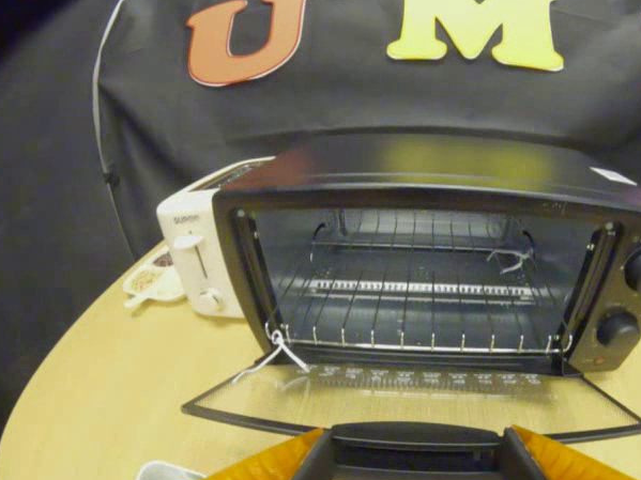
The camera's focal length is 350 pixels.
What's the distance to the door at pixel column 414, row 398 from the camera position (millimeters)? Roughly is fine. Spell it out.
two hundred sixty-one millimetres

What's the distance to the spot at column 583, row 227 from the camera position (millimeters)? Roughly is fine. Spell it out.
one hundred ninety-four millimetres

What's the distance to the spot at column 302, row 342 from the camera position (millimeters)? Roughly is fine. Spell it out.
three hundred six millimetres

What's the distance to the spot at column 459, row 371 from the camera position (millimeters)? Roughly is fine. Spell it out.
two hundred seventy-four millimetres

